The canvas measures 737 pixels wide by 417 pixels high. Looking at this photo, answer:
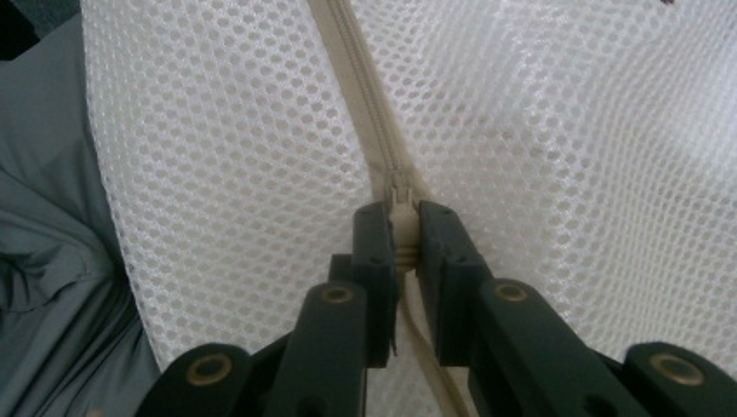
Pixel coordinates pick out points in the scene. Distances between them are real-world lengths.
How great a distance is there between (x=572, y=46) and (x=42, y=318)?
0.977 ft

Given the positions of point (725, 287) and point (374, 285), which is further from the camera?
point (725, 287)

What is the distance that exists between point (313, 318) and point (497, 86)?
0.282ft

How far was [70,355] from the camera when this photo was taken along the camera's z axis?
21.3 centimetres

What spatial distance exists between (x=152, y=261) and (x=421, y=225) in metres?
0.069

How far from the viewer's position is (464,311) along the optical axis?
0.075 meters

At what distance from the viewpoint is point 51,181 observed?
0.231 m

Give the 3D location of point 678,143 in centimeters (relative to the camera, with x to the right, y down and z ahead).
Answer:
(10.5, -2.2, 12.6)

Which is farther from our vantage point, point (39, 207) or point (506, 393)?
point (39, 207)

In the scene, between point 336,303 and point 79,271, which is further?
point 79,271

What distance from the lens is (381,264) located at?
7.5 cm

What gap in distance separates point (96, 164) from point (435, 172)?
0.232m

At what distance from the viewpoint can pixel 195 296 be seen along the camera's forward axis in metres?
0.096

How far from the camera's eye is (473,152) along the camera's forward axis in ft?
0.355

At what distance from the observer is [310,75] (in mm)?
101

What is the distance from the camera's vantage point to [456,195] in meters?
0.109

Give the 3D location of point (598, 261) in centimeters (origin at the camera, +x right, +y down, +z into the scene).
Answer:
(6.6, 1.5, 10.7)

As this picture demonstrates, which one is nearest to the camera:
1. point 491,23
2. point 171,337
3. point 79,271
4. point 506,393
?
point 506,393

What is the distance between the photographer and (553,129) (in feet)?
0.345

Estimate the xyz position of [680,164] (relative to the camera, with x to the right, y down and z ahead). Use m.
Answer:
(0.105, -0.015, 0.126)

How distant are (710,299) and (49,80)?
13.83 inches

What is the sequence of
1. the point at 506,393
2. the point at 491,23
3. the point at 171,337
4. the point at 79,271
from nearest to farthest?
the point at 506,393
the point at 171,337
the point at 491,23
the point at 79,271
